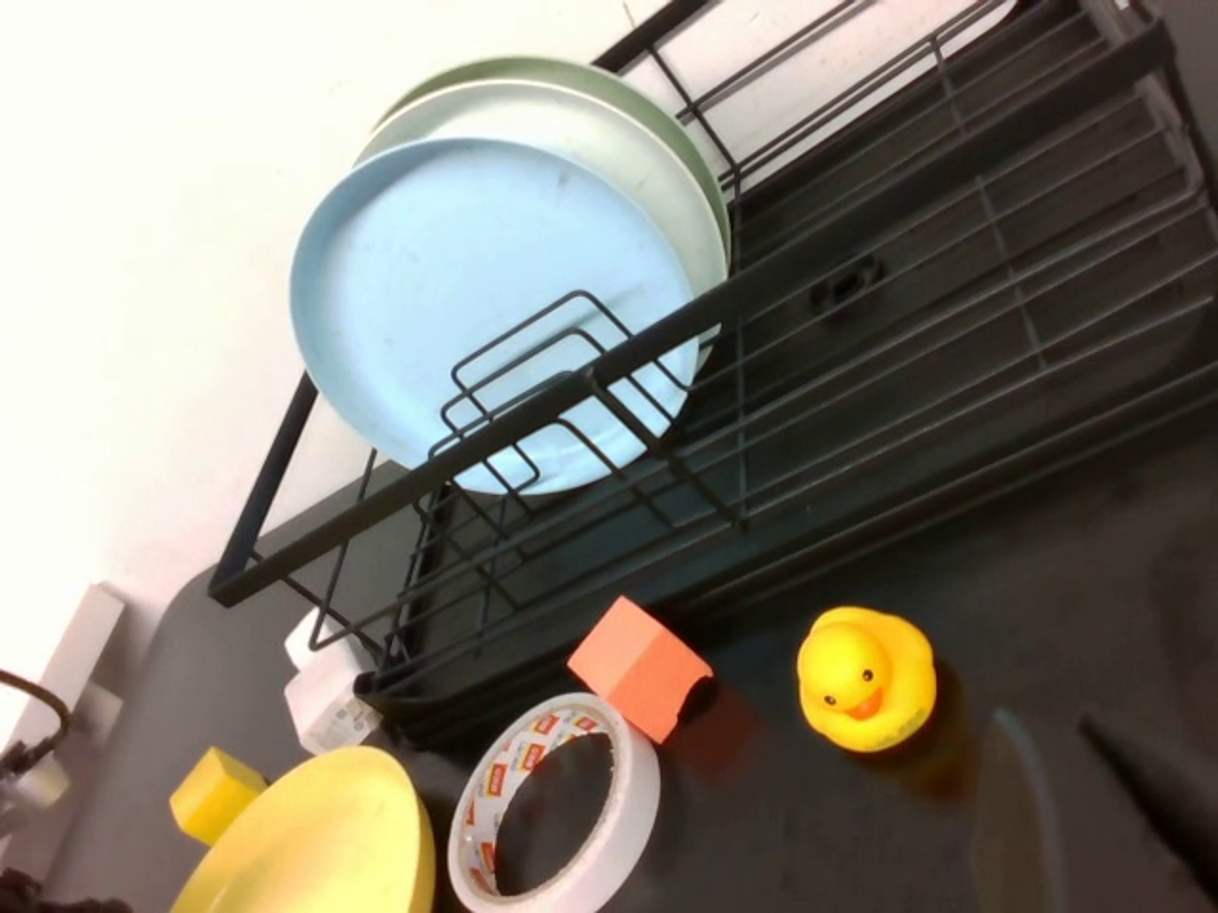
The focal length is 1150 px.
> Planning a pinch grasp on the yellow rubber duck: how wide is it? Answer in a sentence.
My estimate is 1.7 inches.
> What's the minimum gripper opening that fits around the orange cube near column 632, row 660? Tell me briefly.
1.8 inches, roughly.
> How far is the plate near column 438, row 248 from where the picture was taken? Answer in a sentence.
The camera is 20.7 inches from the plate near column 438, row 248.
